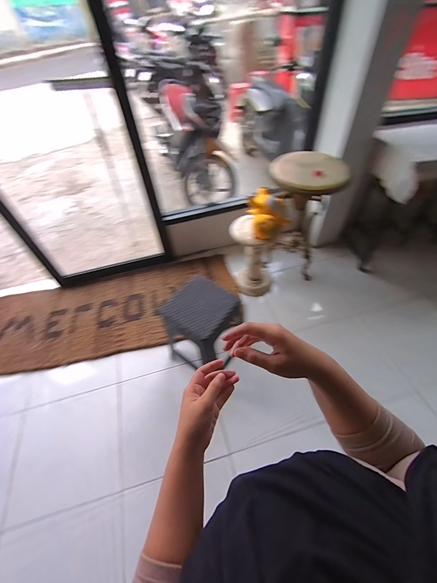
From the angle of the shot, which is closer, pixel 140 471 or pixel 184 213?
pixel 140 471

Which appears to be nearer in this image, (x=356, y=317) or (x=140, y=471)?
(x=140, y=471)

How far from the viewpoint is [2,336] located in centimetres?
165.5

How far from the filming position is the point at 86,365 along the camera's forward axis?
4.953 ft

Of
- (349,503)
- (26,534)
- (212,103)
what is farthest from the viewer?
(212,103)

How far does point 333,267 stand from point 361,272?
18.1 centimetres

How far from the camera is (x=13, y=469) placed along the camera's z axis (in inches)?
47.09

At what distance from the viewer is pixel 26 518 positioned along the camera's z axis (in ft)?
3.543

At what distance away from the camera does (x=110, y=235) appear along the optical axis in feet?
7.942

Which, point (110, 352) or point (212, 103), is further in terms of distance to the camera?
point (212, 103)

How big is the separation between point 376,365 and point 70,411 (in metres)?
1.694

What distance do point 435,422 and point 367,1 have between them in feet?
6.349

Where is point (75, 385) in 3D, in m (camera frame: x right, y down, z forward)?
(-0.797, 0.523, 1.442)

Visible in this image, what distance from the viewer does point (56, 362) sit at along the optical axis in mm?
1521

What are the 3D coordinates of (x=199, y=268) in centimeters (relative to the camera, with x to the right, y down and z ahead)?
(-13.7, -16.5, 188.7)

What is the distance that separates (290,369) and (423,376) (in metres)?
1.484

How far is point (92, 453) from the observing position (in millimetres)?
1212

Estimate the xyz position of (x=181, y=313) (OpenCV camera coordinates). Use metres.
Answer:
(-0.164, 0.098, 1.139)

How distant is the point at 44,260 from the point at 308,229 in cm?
174.3

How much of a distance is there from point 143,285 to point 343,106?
1.591 meters

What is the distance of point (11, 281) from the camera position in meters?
2.116

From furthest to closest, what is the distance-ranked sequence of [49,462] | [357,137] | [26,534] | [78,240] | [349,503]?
[78,240] → [357,137] → [49,462] → [26,534] → [349,503]

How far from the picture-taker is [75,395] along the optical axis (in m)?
1.408
